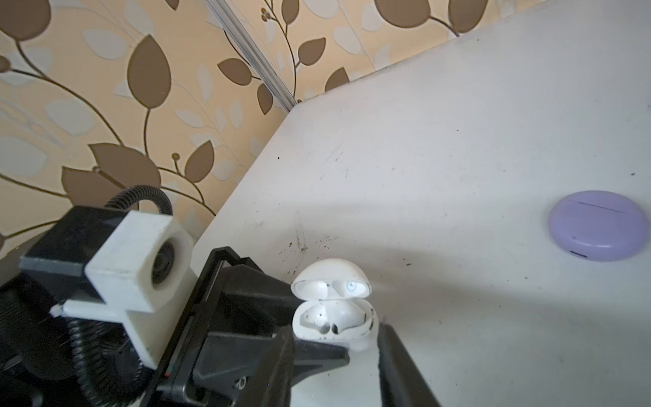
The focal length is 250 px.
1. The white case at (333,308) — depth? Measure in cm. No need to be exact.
It's 14 centimetres away.
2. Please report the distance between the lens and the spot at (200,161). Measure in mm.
I'd say 644 millimetres.
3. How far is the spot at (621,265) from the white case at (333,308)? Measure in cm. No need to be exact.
The distance is about 19 centimetres.
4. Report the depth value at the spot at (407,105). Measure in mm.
The camera is 419 millimetres from the spot at (407,105).
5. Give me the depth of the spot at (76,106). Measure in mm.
Depth: 481 millimetres.
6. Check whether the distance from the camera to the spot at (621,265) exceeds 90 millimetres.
yes
